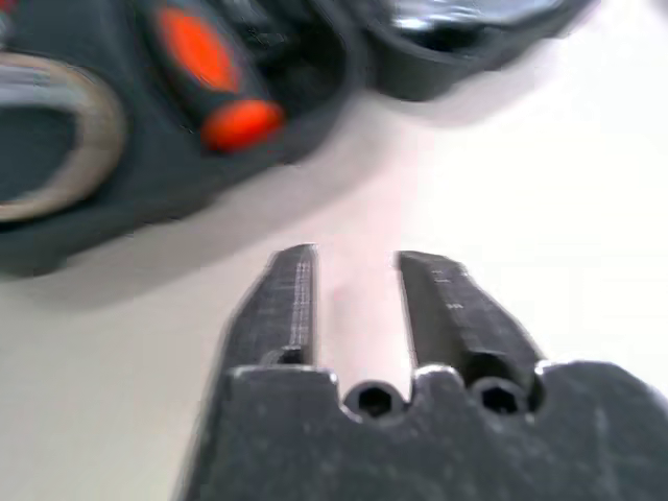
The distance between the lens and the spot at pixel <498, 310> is 7.4cm.
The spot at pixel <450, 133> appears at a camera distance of 18.2cm.
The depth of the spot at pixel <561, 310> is 16.0cm.
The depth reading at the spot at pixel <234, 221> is 14.7cm.
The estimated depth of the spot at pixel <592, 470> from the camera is 4.8cm.
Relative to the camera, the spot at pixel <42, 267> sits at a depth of 12.8cm.
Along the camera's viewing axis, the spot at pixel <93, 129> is 12.5cm out.
